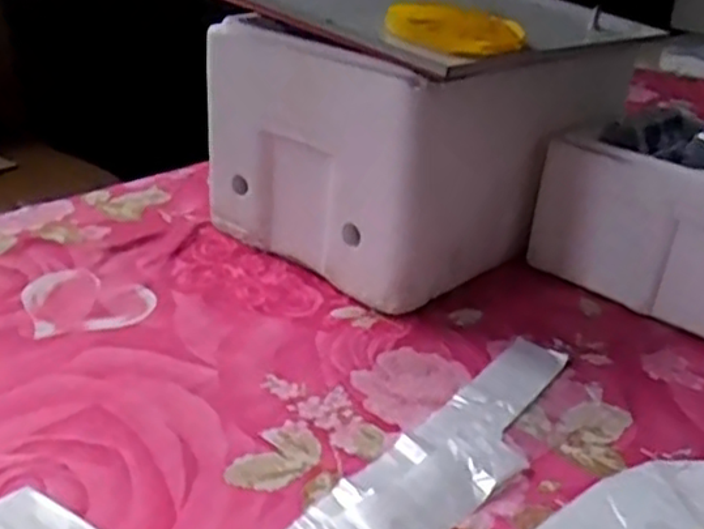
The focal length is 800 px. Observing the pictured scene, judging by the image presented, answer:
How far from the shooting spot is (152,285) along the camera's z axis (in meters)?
0.782

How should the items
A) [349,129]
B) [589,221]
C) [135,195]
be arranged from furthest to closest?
[135,195] > [589,221] > [349,129]

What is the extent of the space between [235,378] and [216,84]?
1.034ft

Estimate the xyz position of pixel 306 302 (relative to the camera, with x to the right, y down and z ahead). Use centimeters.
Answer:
(-4.4, 3.7, 77.3)

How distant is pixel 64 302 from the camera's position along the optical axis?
28.97 inches

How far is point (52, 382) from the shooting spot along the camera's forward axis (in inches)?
25.06

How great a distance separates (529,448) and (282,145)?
0.372 m

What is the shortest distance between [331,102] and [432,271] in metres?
0.189

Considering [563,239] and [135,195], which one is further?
[135,195]

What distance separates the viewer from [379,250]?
0.744 meters

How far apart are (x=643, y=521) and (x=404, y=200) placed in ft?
1.102

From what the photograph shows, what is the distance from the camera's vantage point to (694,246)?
0.749m

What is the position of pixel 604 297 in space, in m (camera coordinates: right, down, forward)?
(0.262, 0.034, 0.826)

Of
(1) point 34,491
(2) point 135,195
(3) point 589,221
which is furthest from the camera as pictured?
(2) point 135,195

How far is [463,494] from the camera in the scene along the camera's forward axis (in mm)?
558

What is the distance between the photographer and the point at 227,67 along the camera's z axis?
787 mm

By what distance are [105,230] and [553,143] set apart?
478 millimetres

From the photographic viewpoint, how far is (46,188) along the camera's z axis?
1.414m

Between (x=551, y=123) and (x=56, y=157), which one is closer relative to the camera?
(x=551, y=123)

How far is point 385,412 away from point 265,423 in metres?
0.096

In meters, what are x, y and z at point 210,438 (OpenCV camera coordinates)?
(-0.104, 0.128, 0.589)

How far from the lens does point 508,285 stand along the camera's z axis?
32.62 inches

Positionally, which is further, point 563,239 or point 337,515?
point 563,239
